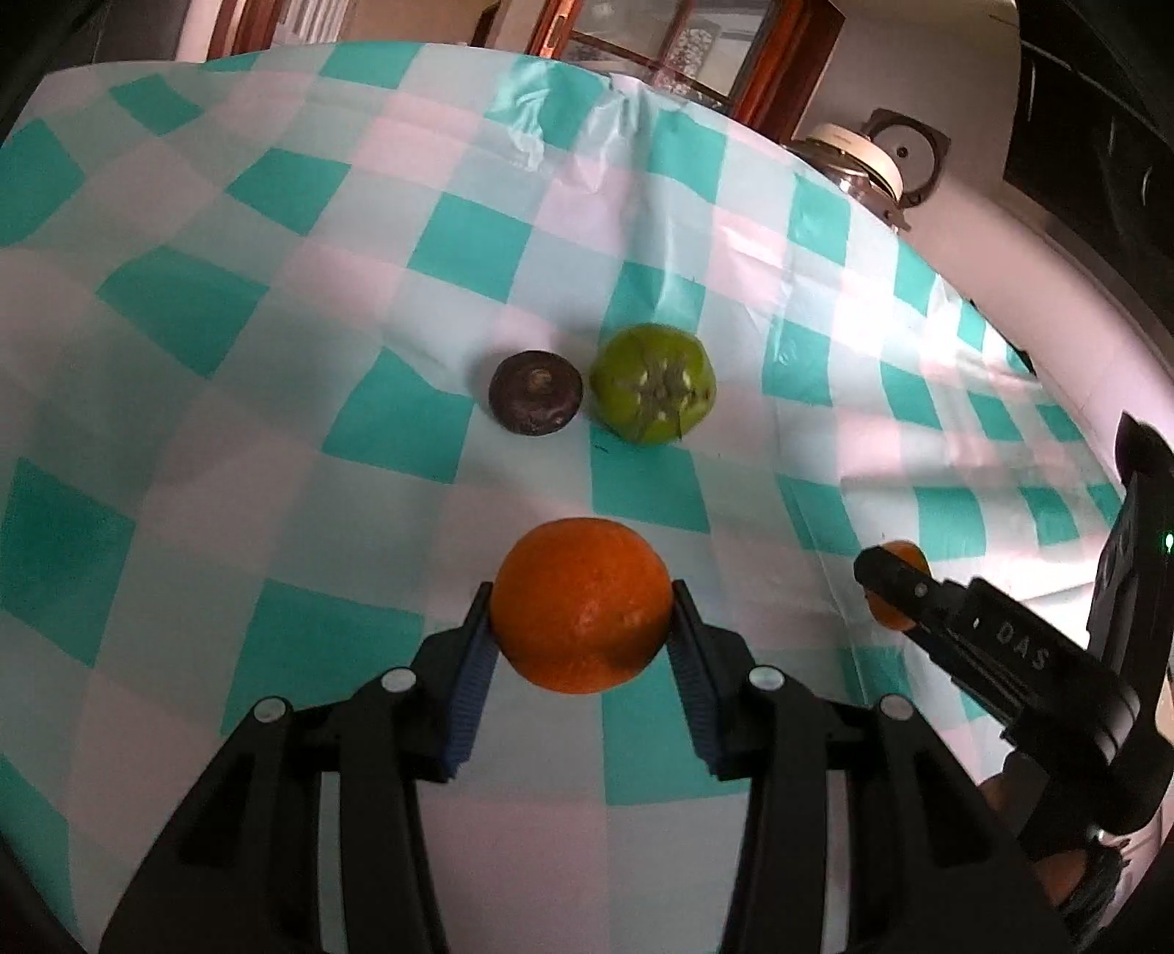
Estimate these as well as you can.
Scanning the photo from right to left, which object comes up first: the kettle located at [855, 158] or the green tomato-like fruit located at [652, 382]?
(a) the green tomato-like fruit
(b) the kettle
(b)
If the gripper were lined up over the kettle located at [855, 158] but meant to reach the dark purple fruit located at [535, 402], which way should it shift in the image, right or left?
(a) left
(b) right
(a)
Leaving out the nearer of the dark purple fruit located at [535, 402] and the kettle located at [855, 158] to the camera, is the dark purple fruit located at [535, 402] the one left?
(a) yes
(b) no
(b)
